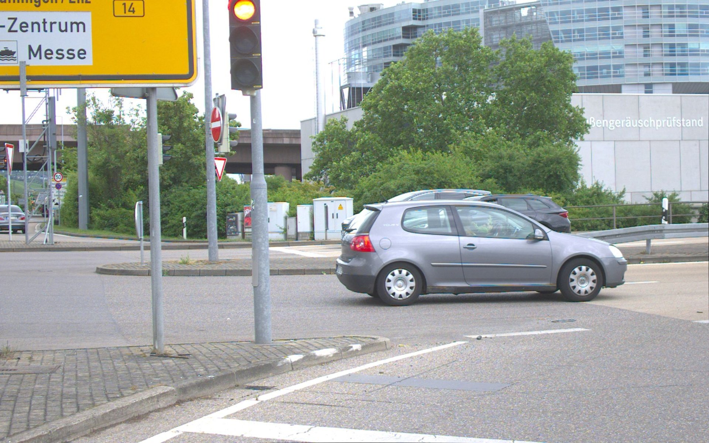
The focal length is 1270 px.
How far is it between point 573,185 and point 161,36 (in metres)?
44.2

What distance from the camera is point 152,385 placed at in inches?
364

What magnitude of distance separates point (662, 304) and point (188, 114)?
44390 mm

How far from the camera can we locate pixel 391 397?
9.49 m

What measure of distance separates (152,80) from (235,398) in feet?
10.4

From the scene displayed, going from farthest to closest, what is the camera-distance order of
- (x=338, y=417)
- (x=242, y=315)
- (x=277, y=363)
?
(x=242, y=315)
(x=277, y=363)
(x=338, y=417)

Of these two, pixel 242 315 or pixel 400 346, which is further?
pixel 242 315

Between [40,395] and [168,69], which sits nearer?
[40,395]

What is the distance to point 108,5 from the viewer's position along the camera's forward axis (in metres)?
11.0

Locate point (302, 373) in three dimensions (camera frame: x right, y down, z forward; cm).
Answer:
(-42, 131, 1067)

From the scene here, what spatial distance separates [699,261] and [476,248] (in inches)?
437

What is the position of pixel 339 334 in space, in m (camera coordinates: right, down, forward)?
(-0.14, 1.33, 14.39)

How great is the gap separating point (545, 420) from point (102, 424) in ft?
9.71

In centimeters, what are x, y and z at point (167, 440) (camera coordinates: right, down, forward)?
(-114, 136, 777)

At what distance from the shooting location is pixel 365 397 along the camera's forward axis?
9454 millimetres

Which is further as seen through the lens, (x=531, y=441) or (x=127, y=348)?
(x=127, y=348)

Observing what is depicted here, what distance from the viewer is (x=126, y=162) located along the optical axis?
65.0 m

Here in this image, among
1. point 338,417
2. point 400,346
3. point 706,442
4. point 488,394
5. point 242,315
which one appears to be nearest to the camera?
point 706,442

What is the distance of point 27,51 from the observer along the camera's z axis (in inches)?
427

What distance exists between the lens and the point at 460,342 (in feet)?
44.3

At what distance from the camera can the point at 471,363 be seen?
11.6 metres

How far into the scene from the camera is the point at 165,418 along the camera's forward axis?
8472 mm

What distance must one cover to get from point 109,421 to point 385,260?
961 centimetres
